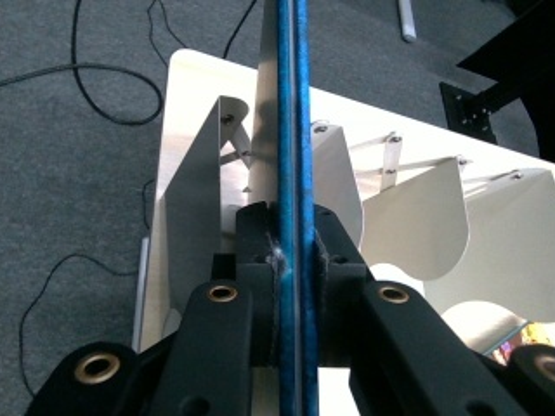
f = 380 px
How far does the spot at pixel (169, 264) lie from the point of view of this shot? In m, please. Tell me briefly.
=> The spot at pixel (169, 264) lies at roughly 0.321m from the camera.
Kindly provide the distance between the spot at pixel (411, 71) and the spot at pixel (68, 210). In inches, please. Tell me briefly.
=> distance from the spot at pixel (411, 71) to the spot at pixel (68, 210) is roughly 62.9in
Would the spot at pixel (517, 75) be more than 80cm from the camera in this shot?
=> yes
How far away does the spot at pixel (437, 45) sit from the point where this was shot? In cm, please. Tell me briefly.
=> The depth of the spot at pixel (437, 45) is 198.9cm.
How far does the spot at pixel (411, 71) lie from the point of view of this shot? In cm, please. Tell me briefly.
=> From the lens, the spot at pixel (411, 71) is about 180.2cm away.
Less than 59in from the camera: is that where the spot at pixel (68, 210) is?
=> yes
